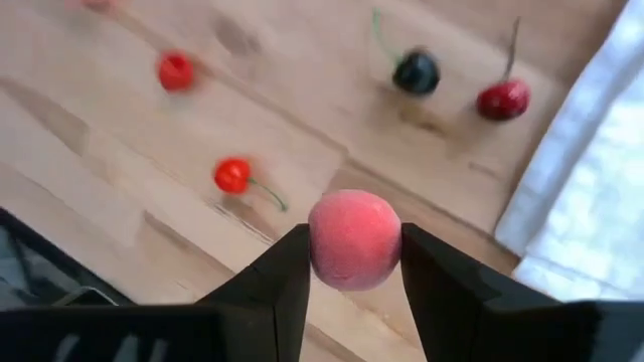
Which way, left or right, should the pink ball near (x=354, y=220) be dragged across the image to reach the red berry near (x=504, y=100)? right
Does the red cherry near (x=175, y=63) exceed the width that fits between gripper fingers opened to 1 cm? yes
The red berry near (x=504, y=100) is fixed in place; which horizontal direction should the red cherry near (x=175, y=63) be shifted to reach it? right
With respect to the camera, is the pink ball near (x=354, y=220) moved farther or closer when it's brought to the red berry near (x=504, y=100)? farther
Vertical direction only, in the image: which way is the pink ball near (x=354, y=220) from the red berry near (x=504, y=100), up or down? down
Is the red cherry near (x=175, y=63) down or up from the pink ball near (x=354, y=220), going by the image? up
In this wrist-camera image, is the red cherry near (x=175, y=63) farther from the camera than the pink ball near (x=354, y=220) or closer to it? farther
